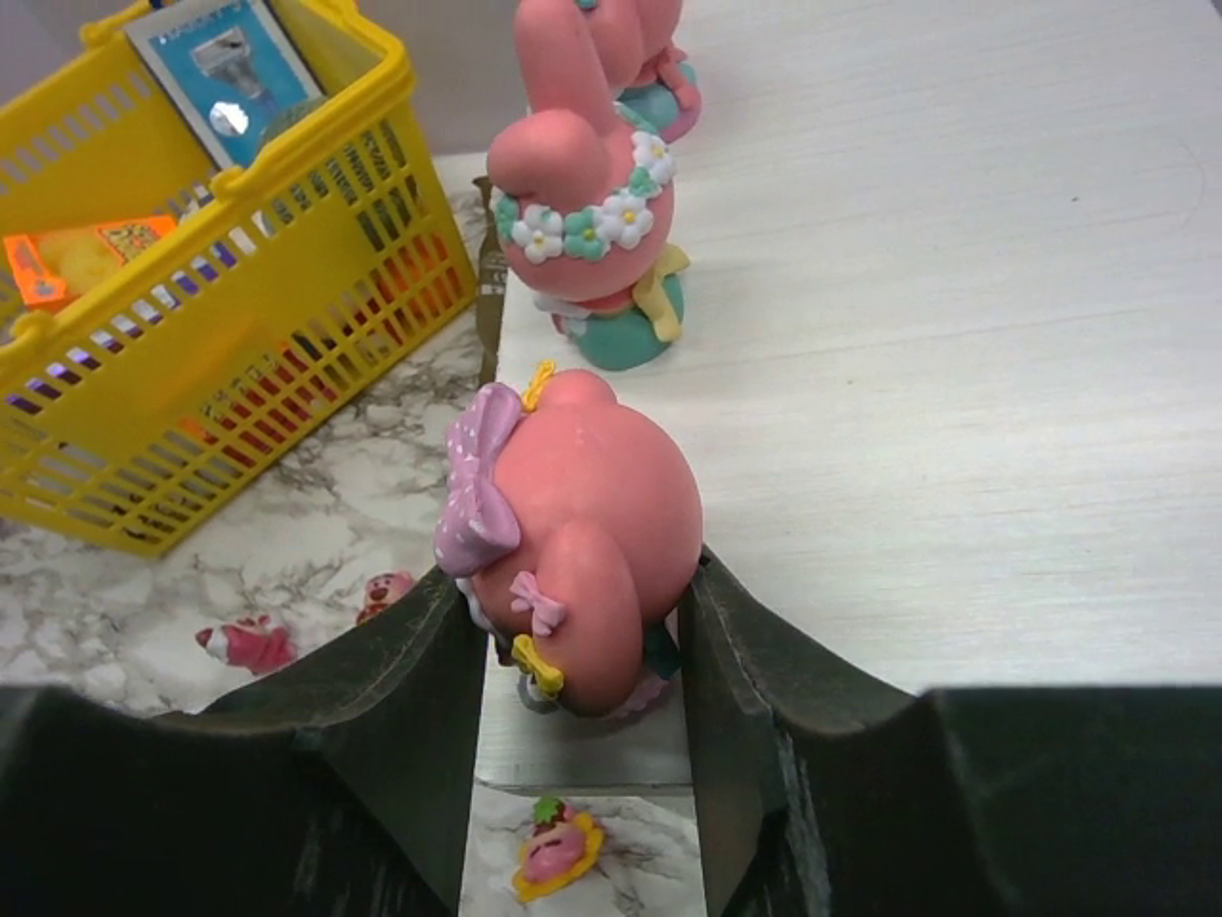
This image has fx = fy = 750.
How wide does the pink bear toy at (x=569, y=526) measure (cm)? The pink bear toy at (x=569, y=526) measures 4cm across.
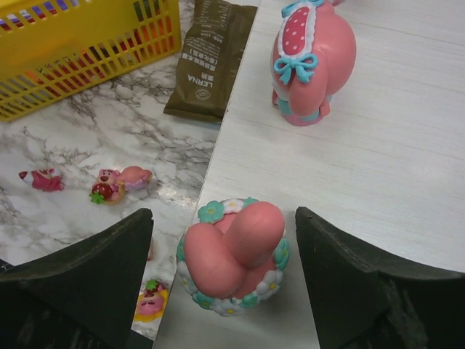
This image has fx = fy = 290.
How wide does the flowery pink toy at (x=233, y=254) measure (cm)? The flowery pink toy at (x=233, y=254) measures 4cm across.
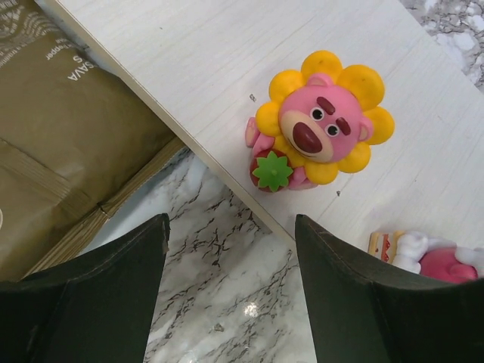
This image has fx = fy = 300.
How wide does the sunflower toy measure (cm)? The sunflower toy measures 7cm across.
